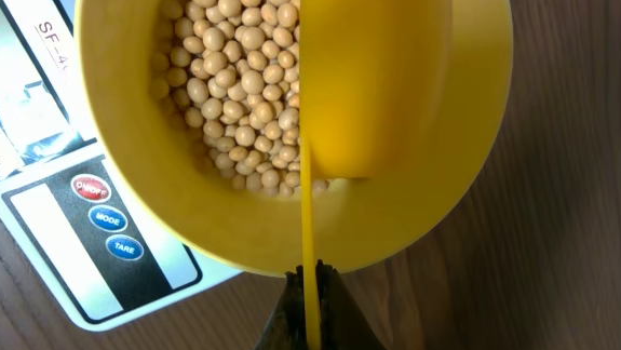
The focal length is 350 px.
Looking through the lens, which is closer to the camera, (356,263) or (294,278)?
(294,278)

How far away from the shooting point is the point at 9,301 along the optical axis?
6.18 inches

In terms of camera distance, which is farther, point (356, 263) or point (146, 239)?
point (146, 239)

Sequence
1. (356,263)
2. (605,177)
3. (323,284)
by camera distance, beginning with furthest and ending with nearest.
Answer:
(605,177) > (356,263) > (323,284)

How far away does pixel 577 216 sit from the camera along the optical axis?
254mm

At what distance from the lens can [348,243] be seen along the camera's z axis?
0.119 meters

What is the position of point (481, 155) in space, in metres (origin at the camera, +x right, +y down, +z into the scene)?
(0.053, -0.006, 0.110)

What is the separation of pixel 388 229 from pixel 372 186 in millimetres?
22

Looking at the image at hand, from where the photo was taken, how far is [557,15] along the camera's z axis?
21.4 cm

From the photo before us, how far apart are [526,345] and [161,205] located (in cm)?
29.2

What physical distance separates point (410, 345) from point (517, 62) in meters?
0.191

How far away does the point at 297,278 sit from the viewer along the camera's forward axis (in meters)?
0.086

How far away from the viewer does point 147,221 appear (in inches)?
5.85

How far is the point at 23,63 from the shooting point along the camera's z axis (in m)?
0.126

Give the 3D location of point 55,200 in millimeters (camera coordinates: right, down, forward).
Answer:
(-104, 10, 139)

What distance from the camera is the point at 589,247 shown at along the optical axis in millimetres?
264

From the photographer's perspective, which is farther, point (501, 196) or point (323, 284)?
point (501, 196)

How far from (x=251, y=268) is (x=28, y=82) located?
11.1 centimetres

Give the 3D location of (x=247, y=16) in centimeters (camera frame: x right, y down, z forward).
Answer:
(-2.2, -5.7, 12.4)

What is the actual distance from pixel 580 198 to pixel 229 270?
0.248 meters

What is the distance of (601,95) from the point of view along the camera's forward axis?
237 millimetres

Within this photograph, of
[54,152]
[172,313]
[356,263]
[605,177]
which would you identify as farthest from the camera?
[605,177]
